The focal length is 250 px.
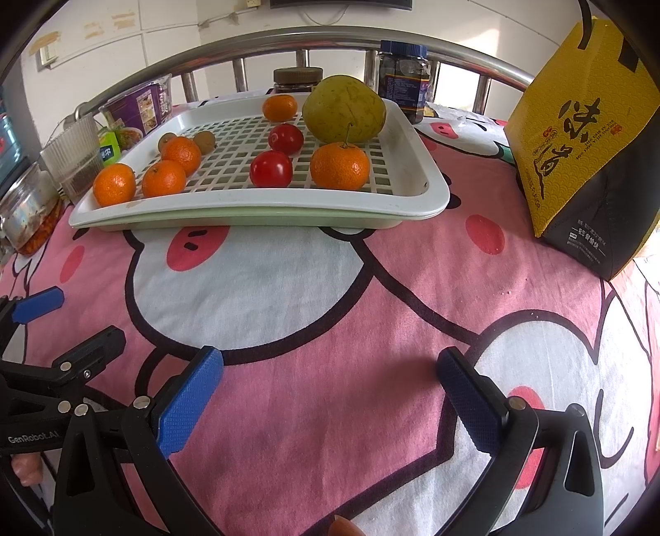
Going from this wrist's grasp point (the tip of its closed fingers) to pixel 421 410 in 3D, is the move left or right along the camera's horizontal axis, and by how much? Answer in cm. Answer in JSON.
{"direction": "right", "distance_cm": 4.0}

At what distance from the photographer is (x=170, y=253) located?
0.151 meters

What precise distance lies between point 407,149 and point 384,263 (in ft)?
0.322

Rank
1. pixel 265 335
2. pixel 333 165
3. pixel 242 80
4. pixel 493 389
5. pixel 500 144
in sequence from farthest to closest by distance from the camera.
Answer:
pixel 242 80
pixel 500 144
pixel 333 165
pixel 265 335
pixel 493 389

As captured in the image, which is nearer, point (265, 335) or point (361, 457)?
point (361, 457)

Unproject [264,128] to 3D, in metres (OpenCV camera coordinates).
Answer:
(-0.072, -0.168, 0.247)

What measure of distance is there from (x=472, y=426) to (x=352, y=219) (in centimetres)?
12.4

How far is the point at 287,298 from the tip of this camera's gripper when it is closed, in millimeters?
33

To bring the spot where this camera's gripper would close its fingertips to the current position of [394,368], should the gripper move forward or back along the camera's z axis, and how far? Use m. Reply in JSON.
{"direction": "back", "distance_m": 0.021}

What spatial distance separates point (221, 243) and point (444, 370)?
0.147 meters

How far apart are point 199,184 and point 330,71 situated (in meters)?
1.464

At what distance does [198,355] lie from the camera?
94mm

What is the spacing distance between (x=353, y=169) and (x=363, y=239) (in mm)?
44

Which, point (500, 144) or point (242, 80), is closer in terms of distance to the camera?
point (500, 144)

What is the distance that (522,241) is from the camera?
0.159 meters

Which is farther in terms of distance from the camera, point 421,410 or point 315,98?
point 315,98

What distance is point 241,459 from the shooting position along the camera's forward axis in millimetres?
82

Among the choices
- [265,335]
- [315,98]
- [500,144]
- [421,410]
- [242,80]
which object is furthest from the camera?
[242,80]

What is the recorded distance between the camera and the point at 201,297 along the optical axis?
130 millimetres

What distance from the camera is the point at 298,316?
0.125m

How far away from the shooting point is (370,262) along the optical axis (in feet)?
0.477

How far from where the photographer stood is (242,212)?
12.4 cm

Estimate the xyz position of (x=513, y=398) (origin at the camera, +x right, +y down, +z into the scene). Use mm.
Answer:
(63, 42, 62)

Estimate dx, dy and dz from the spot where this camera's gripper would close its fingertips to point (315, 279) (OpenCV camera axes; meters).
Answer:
(-0.008, -0.034, 0.009)

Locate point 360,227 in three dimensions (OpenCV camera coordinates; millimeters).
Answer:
(20, -31, 158)

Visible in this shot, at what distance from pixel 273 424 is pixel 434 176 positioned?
0.163 meters

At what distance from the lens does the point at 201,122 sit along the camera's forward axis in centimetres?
28.1
